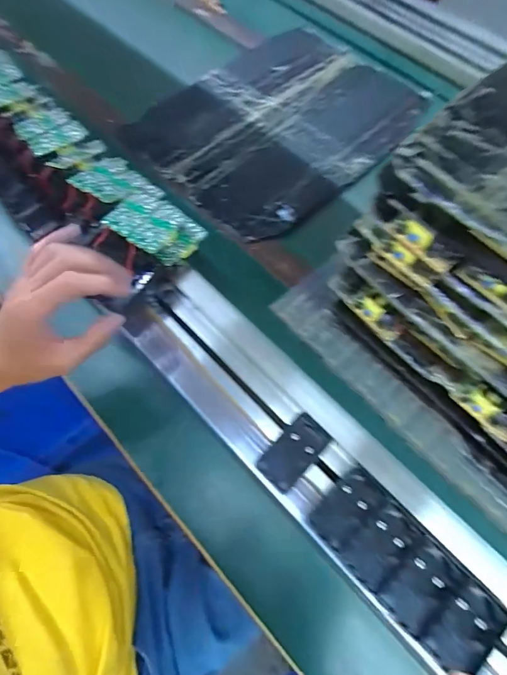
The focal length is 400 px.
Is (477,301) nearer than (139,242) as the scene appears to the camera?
Yes

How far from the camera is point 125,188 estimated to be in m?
0.475

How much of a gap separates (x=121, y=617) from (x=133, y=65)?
973 mm

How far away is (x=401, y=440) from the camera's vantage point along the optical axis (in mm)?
459

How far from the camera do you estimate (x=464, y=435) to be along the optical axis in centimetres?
45.0

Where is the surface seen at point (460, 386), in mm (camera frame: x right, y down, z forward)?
(211, 50, 405)

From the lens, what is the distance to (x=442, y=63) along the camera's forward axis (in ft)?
2.507

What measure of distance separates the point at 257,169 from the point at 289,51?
0.346m

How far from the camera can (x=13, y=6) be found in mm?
837

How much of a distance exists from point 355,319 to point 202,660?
446 millimetres

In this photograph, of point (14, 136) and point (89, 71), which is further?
point (89, 71)

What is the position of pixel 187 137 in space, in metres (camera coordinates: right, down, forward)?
(-0.112, -0.337, 0.668)

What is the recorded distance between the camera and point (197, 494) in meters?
0.535

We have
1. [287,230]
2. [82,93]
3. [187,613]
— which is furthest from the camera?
[82,93]

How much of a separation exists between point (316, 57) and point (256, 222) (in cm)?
41.4

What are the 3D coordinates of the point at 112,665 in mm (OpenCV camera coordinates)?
(-147, 344, 415)

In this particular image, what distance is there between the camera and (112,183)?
1.564 feet

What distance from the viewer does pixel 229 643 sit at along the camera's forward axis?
1.551 feet

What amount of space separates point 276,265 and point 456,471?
33.8 centimetres

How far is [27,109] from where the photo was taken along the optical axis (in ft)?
1.766

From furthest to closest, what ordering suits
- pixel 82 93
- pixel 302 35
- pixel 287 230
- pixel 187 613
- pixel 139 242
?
pixel 302 35
pixel 82 93
pixel 287 230
pixel 187 613
pixel 139 242

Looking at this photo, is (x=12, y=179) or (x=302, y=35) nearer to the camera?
(x=12, y=179)

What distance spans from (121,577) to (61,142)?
1.777ft
